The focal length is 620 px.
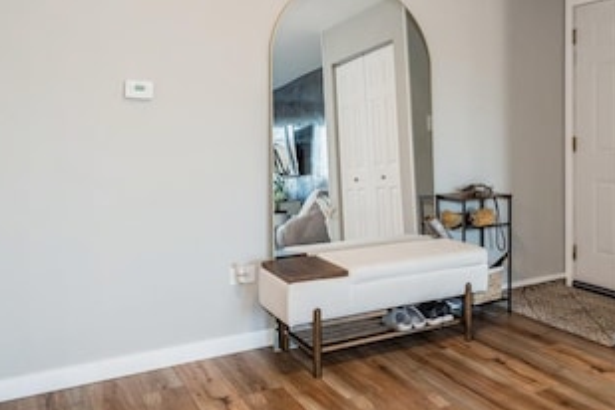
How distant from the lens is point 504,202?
13.6 ft

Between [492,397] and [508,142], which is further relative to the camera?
[508,142]

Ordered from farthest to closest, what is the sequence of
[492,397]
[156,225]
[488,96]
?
[488,96] > [156,225] > [492,397]

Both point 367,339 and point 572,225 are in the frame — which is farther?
point 572,225

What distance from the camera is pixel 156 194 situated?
3259mm

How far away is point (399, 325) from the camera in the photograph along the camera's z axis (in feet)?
11.4

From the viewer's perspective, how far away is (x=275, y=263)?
11.1ft

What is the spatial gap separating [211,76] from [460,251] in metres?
1.64

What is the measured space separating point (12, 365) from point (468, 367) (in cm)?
206

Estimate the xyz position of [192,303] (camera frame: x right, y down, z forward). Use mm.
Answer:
(-557, 485, 3396)

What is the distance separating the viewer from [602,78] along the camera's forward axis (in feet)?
13.4

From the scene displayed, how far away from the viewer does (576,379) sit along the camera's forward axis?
2828mm

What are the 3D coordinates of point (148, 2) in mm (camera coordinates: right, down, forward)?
(-762, -1001, 3143)

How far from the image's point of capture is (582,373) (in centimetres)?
289

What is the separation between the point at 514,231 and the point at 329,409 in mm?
2114

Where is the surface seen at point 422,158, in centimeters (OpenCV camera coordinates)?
(74, -30, 388)

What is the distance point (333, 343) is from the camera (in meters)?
3.28

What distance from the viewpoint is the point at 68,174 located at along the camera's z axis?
310 centimetres

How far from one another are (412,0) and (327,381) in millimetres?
2290

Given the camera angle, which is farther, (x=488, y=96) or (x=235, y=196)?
(x=488, y=96)

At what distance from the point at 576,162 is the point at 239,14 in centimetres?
265

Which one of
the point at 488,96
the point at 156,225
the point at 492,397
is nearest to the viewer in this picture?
the point at 492,397

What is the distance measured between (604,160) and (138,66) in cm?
311
